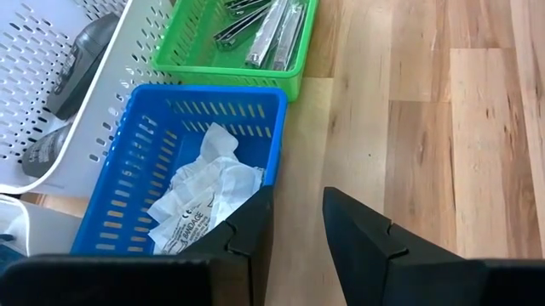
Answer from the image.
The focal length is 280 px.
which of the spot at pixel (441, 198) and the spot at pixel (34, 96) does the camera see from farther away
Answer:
the spot at pixel (34, 96)
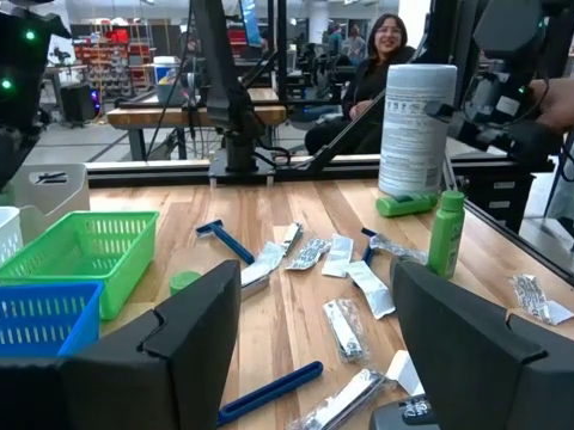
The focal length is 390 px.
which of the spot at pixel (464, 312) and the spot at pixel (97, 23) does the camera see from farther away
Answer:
the spot at pixel (97, 23)
